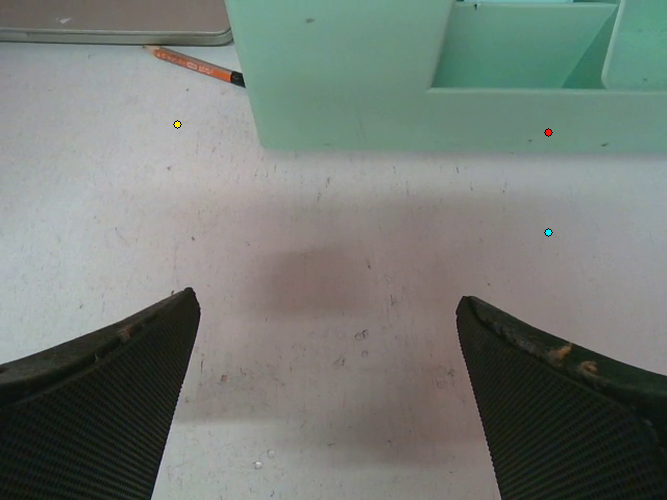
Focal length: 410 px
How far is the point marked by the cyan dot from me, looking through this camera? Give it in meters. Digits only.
0.207
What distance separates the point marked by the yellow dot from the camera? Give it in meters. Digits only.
0.234
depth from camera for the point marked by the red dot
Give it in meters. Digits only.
0.206
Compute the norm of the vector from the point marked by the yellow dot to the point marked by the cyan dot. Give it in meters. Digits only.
0.209
